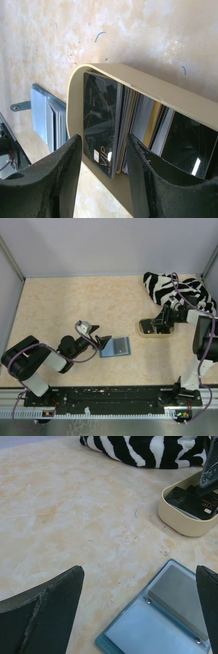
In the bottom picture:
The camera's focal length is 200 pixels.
How far must the jaws travel forward to reach the level of the tray near column 183, row 524 (inches)? Answer: about 5.9 inches
Relative to my fingertips, how far to the side is the tray near column 183, row 524 (inches)? Answer: right by 2.9 inches
